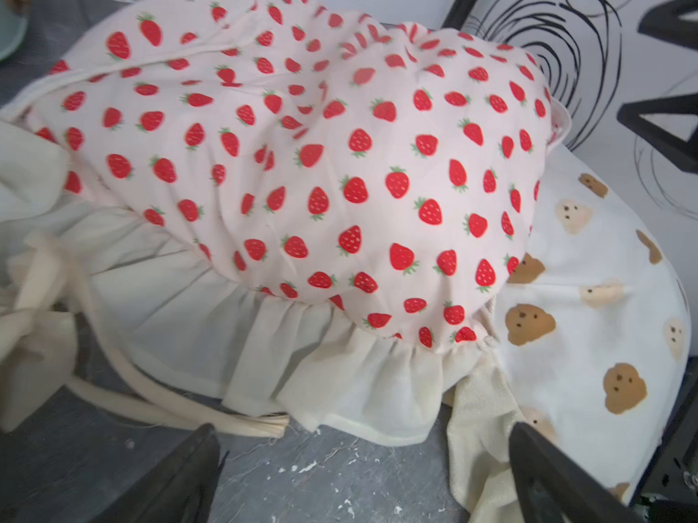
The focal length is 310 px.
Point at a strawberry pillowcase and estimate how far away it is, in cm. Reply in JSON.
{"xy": [327, 146], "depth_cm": 20.3}
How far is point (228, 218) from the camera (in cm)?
22.5
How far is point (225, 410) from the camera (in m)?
0.220
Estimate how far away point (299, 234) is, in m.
0.210
